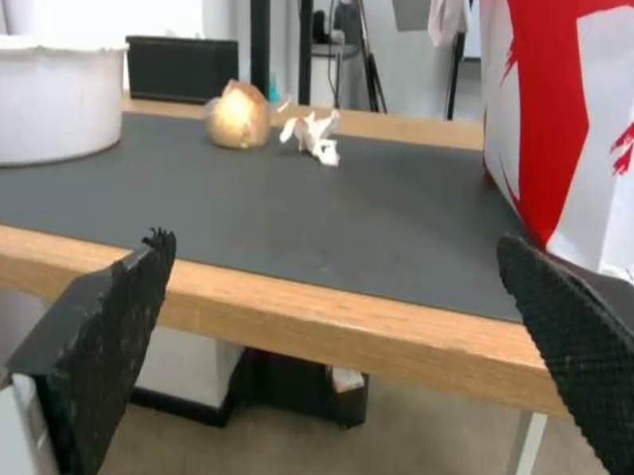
[INFO] the white-and-red takeout bag near column 595, row 108 depth value: 9 inches.
[INFO] the crumpled white tissue near column 312, row 134 distance to camera: 20 inches.
[INFO] the spot at pixel column 423, row 72 vs the spot at pixel column 421, row 171 depth delta: 92 inches.
[INFO] the spot at pixel column 444, row 64 depth from viewpoint: 109 inches.
[INFO] less depth (the spot at pixel column 381, row 387 vs the spot at pixel column 429, row 462): The spot at pixel column 429, row 462.
